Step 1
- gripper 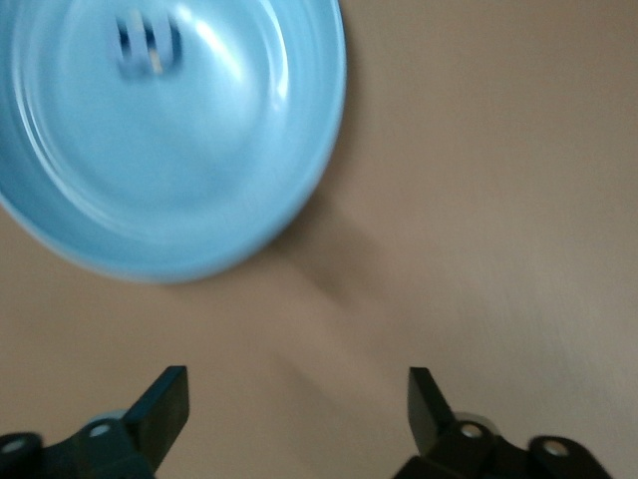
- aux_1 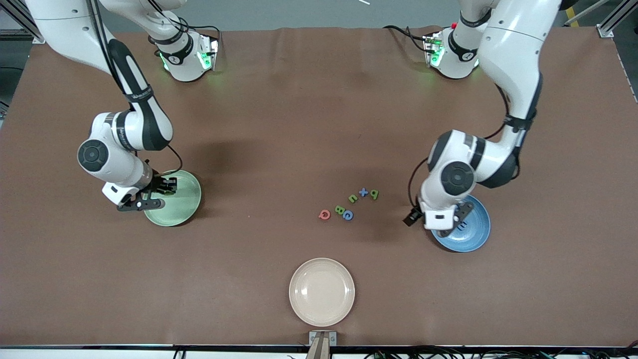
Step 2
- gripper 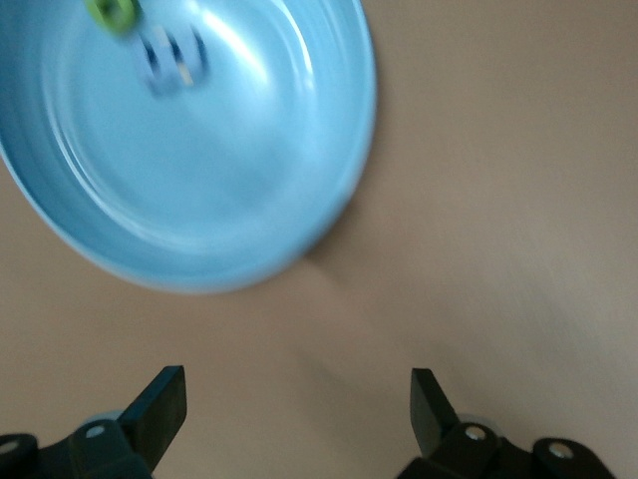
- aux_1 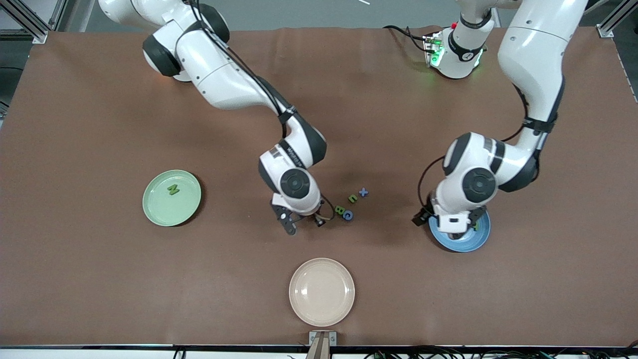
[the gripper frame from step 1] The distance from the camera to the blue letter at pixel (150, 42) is 19.4 centimeters.
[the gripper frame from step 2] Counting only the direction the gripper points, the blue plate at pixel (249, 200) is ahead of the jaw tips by 5.5 centimeters.
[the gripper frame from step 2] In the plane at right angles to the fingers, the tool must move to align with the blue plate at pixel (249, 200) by 2.9 centimeters left and 8.2 centimeters up.
